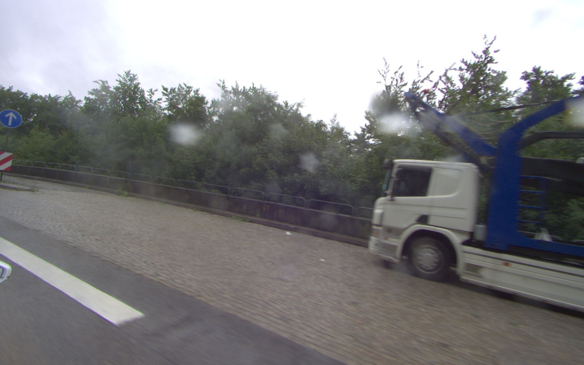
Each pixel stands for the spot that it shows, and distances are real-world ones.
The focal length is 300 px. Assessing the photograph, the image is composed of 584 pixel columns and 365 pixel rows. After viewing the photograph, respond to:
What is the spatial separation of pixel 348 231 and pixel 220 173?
11.6 metres

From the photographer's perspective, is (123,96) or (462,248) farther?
(123,96)

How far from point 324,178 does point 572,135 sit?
9873 millimetres

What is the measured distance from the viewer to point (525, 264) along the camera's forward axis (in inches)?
226

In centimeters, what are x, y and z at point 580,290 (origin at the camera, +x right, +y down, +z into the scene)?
(511, 171, 535)

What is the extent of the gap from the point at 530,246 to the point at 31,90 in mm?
18332

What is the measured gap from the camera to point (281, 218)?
1272 cm

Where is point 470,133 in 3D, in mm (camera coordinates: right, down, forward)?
(3772, -1175, 6396)

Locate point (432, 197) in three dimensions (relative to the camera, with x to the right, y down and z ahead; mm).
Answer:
(3112, 144, 6723)

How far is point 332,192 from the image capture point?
15.5m

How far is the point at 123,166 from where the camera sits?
2528 centimetres

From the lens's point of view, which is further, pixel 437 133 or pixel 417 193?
pixel 437 133

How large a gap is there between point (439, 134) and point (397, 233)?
3.64m

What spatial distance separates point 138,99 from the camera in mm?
37767

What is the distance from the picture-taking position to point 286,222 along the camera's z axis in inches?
496

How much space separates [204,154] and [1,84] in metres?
10.4

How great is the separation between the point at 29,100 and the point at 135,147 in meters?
12.1

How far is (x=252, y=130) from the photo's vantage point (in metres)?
20.2

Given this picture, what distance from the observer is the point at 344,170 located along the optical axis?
54.6 ft

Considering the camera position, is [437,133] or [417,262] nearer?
[417,262]

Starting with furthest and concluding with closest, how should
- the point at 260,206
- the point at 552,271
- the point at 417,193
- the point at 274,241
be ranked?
the point at 260,206, the point at 274,241, the point at 417,193, the point at 552,271

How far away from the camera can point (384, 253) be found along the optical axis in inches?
283

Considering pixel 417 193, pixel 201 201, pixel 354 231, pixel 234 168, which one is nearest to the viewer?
pixel 417 193
